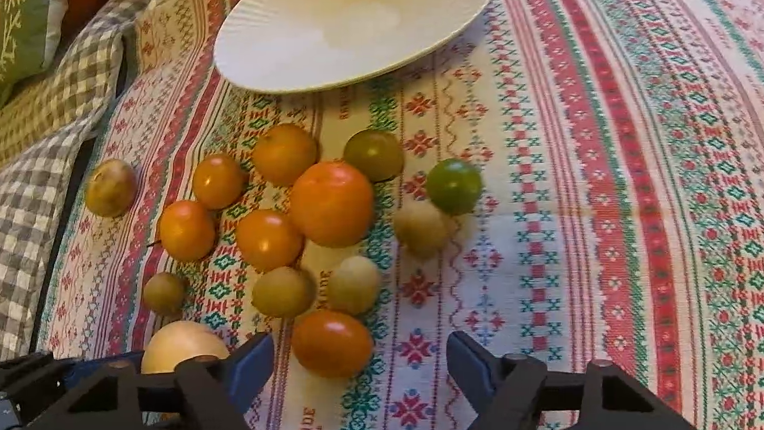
If the arm picks up objects in order from the left of the image to the right, which does it grab first, the orange tomato at <330, 201> or the brownish round fruit at <111, 186>? the brownish round fruit
Which direction, right or left, should a viewer glance to move from the brownish round fruit at <111, 186> over to the orange tomato at <330, 201> in this picture? right
